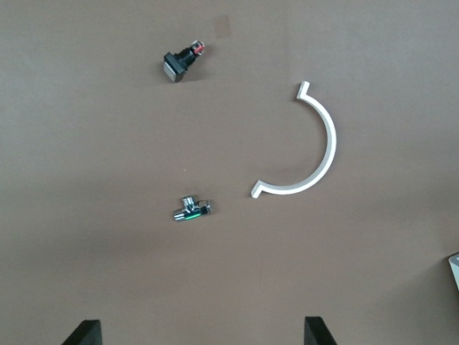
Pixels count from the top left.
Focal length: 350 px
[request] Determine the axial distance between the fingertips and the white curved strip at 262,187. Tell me briefly.
[reply] 385 millimeters forward.
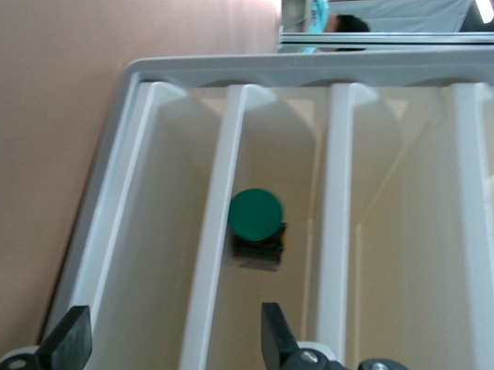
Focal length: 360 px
[request] Determine the axial distance between the fingertips and the green button at 256,210. Tell me briefly.
[reply] 88 millimeters forward.
